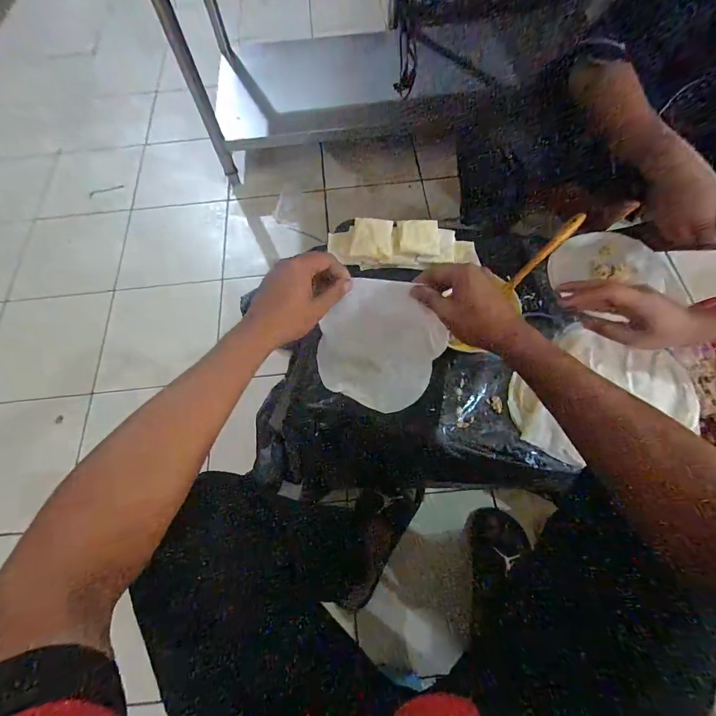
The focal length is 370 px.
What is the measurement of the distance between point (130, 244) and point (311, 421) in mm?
878

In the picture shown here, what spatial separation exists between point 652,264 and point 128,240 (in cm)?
128.0

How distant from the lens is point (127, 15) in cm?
155.9

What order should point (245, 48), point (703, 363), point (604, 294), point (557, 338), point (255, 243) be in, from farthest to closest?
point (245, 48)
point (255, 243)
point (703, 363)
point (557, 338)
point (604, 294)

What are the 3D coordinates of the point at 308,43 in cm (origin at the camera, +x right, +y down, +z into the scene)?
(-16.1, -102.0, 119.3)

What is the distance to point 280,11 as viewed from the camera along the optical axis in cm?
113.7

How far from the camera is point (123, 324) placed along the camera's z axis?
946 millimetres

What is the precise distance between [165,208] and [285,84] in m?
0.602

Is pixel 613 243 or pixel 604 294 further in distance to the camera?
pixel 613 243

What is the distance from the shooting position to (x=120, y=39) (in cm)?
156.3

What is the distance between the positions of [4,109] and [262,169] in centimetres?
95.6

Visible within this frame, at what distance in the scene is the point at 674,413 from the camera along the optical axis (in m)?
0.545

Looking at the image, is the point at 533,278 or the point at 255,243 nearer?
the point at 533,278

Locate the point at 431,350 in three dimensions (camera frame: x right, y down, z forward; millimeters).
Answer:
(122, -12, 609)

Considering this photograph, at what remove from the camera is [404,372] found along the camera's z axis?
1.987ft

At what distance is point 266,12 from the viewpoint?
113.7cm

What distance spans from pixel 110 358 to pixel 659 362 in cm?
113.4

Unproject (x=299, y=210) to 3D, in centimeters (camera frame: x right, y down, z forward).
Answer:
(-17.4, -44.0, 110.1)

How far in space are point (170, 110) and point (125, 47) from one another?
0.601 m

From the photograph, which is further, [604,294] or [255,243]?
[255,243]

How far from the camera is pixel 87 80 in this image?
1531mm

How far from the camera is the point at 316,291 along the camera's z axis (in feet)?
1.333

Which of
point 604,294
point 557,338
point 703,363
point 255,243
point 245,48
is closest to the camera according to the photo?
point 604,294
